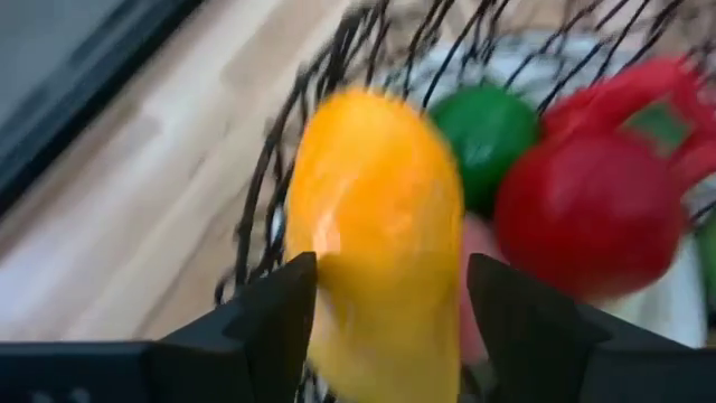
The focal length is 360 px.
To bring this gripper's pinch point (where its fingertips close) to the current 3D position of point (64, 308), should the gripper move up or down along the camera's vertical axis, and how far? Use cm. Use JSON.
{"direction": "down", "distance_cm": 6.3}

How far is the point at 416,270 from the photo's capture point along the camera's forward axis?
4.22 inches

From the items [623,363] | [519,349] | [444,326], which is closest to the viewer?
[623,363]

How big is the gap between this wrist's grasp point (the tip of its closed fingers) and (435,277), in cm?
1.3

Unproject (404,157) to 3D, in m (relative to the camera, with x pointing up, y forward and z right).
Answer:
(0.015, 0.115, 0.014)

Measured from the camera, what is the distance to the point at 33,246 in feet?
0.982

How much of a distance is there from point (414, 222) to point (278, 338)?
0.055 metres

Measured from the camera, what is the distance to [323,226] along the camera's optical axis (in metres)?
0.113

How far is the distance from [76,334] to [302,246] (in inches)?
10.69

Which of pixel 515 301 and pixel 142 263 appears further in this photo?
pixel 142 263

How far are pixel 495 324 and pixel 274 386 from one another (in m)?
0.053

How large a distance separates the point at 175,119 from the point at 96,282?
0.153 meters

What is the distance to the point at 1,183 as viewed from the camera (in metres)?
0.296

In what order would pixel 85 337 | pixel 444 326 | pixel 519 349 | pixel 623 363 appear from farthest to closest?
pixel 85 337 > pixel 444 326 > pixel 519 349 > pixel 623 363

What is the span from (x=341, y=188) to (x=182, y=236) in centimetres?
23.6

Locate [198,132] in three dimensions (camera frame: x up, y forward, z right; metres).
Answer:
(0.065, 0.326, -0.147)

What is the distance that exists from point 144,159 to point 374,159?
286 millimetres

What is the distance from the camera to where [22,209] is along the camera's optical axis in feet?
0.999

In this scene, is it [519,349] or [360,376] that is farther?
[360,376]

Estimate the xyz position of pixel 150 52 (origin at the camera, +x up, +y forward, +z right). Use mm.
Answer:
(147, 346, -203)

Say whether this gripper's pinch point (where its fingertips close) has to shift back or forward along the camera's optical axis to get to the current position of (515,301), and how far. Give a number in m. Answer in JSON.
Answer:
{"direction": "back", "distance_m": 0.031}

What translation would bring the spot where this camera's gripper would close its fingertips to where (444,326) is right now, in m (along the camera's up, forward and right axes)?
(-0.019, 0.003, 0.016)

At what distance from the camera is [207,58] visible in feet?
1.138

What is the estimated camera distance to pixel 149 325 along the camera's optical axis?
276 mm

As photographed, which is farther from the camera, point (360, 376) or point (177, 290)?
point (177, 290)

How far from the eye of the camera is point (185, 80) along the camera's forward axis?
341mm

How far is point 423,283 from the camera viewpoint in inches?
4.25
